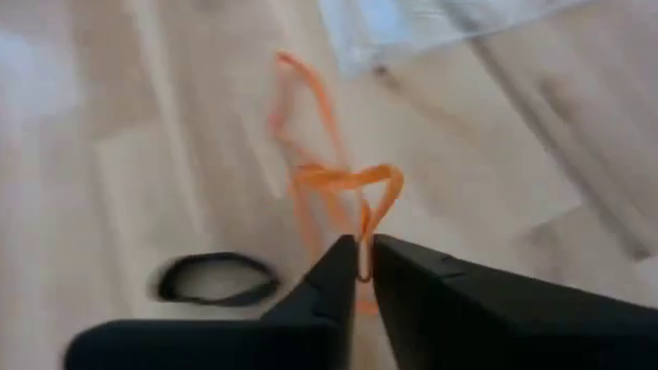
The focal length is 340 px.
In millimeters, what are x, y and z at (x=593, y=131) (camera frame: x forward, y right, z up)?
(168, 131, 26)

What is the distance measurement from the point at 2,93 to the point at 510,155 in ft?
1.05

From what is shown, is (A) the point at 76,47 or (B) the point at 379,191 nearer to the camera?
(B) the point at 379,191

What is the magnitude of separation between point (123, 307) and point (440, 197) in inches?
6.61

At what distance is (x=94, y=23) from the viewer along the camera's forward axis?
0.788 ft

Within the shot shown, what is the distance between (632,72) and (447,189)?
114mm

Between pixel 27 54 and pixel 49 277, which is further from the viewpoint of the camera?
pixel 27 54

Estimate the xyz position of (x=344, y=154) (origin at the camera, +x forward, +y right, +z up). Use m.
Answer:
(0.182, 0.008, 0.016)

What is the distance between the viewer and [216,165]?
0.625ft

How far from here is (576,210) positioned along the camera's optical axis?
0.16m

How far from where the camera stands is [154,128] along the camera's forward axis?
0.671ft

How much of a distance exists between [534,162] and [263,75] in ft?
0.51

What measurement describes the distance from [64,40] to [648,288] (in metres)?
0.36

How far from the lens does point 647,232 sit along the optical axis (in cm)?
15.0

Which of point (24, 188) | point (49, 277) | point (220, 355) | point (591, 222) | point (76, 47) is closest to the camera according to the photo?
point (220, 355)

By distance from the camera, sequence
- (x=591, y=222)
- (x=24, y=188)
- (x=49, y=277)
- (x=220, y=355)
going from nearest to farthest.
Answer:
1. (x=220, y=355)
2. (x=591, y=222)
3. (x=49, y=277)
4. (x=24, y=188)

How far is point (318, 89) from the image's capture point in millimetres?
197

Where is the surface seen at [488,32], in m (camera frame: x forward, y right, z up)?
(0.194, 0.091, 0.087)

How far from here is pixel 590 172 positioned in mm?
162

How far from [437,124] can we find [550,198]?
6.4cm

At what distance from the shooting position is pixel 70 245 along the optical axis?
0.19 meters

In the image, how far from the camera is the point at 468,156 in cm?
17.3
